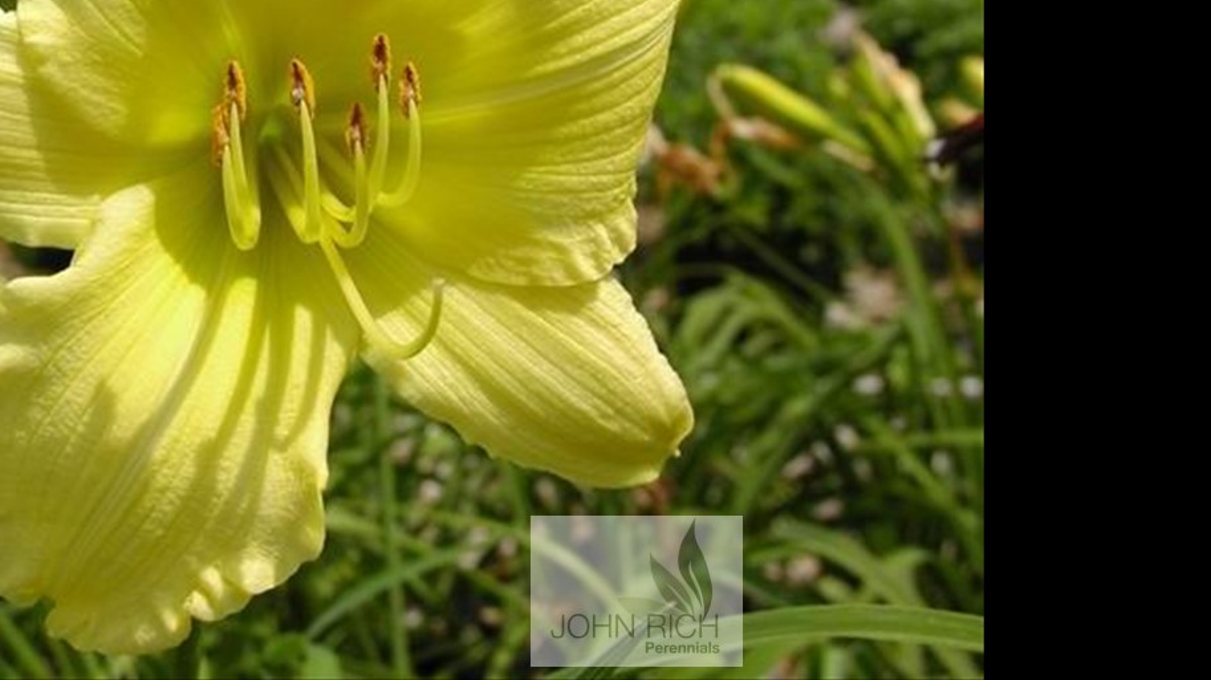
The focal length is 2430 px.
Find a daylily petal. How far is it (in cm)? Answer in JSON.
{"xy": [153, 423], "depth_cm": 35.4}
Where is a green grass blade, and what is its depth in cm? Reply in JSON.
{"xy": [834, 628], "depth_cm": 36.2}
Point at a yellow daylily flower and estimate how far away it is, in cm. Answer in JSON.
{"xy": [276, 155], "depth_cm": 36.3}
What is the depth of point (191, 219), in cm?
35.9
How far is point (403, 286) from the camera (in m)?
0.36
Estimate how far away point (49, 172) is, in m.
0.36
